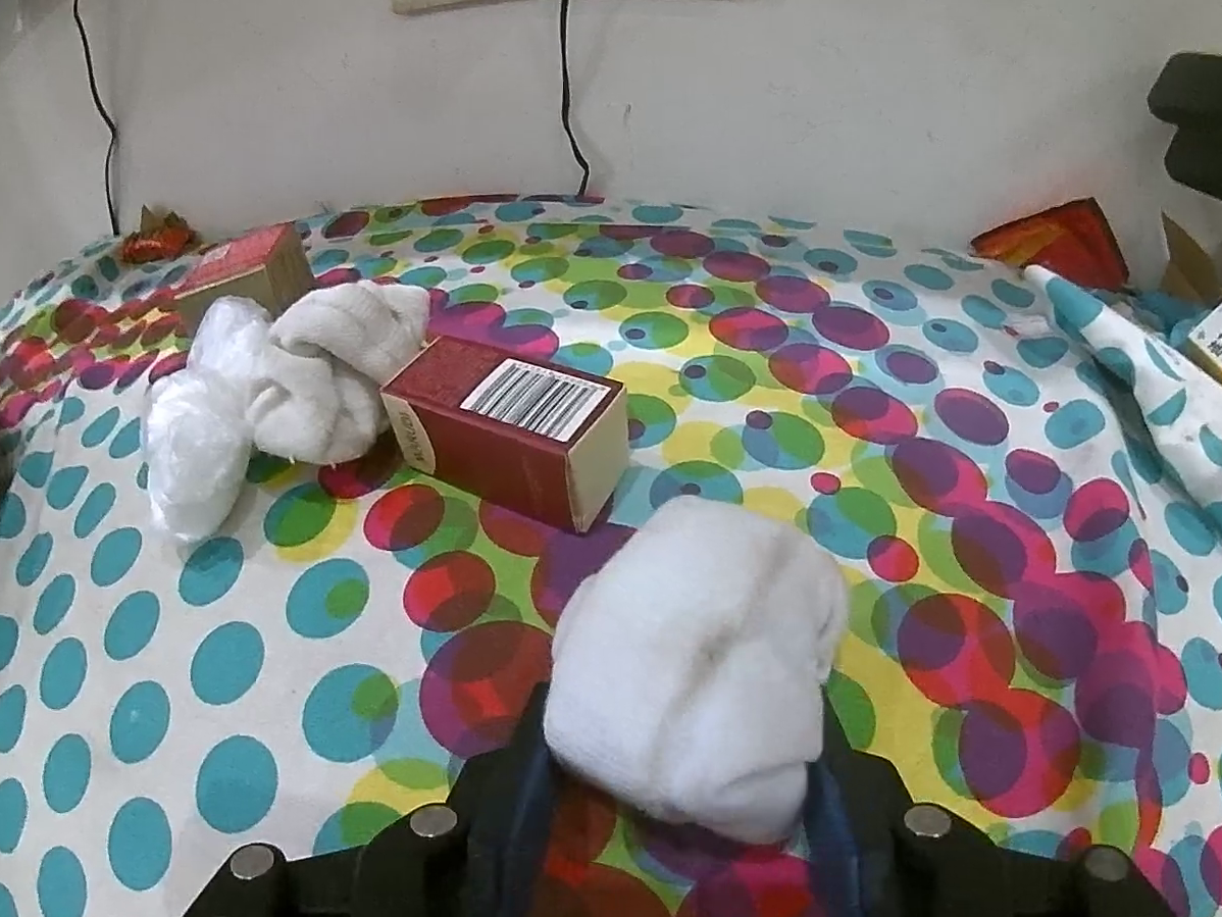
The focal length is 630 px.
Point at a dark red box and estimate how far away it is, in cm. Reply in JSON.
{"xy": [517, 430], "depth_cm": 13.9}
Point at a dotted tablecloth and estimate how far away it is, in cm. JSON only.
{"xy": [169, 717], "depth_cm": 11.8}
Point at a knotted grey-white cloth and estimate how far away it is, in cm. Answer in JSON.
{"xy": [335, 386], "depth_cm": 15.2}
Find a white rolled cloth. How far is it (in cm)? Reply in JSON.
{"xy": [697, 654], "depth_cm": 8.8}
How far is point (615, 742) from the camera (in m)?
0.086
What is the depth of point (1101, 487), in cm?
16.0
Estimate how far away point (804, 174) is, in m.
0.269
